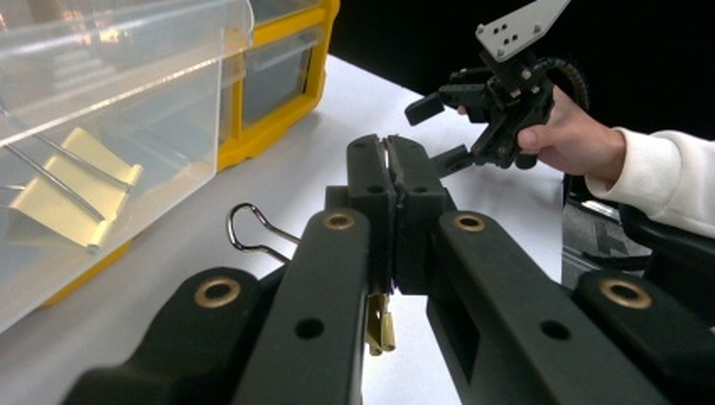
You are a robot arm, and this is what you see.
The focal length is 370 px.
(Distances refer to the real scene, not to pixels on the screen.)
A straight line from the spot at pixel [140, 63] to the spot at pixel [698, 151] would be 44.4 centimeters long.
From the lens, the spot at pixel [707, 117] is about 75.0 centimeters away.
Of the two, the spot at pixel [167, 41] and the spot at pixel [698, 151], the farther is the spot at pixel [698, 151].
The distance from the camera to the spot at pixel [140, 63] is 8.5 centimeters.
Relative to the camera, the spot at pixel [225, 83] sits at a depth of 27.1 centimeters.
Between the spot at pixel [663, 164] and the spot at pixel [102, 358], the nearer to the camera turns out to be the spot at pixel [102, 358].
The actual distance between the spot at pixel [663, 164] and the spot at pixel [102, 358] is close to 46.9 centimeters.
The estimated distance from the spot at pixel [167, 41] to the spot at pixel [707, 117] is 102.2 centimeters.
